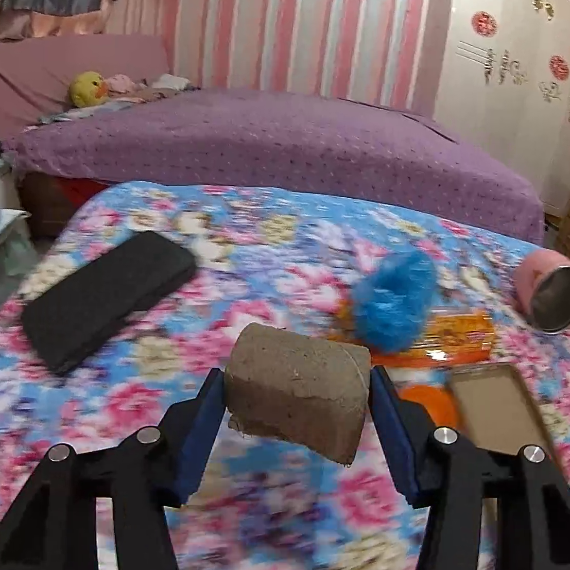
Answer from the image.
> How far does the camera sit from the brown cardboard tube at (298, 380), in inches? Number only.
4.4
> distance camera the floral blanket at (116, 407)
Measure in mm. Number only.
158
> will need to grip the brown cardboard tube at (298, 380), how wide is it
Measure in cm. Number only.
5.4
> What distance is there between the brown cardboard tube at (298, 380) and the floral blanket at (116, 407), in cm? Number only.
12.1
